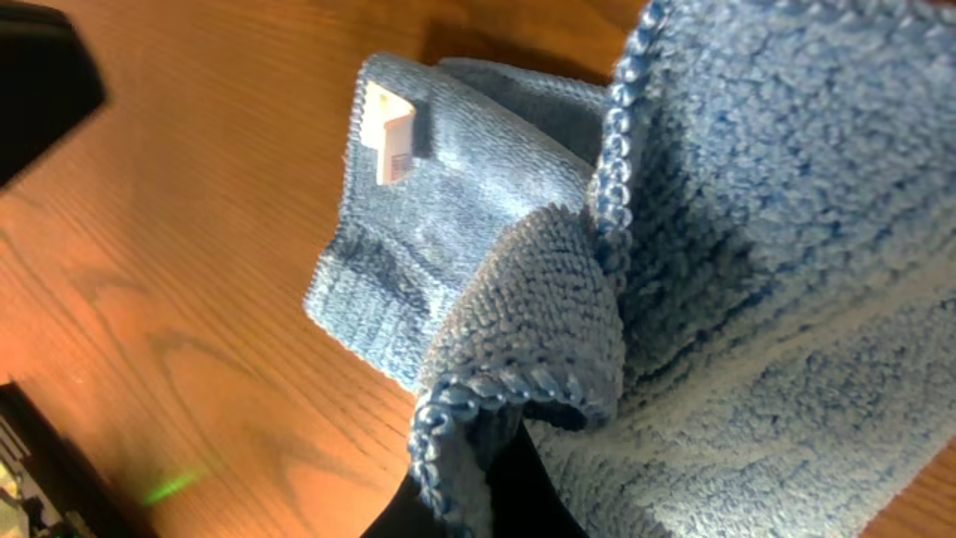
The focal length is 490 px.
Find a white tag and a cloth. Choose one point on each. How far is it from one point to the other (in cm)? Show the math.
White tag: pixel (386, 111), depth ≈ 15.3 cm
Cloth: pixel (762, 232), depth ≈ 10.7 cm
Offset across the image ≈ 10.1 cm
Depth offset = 15.3 − 10.7 = 4.6 cm
Straight-line distance = √(offset across the image² + depth offset²) = √(10.1² + 4.6²) = 11.1 cm
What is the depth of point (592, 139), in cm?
14.2
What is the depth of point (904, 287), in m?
0.100
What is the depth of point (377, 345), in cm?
18.1
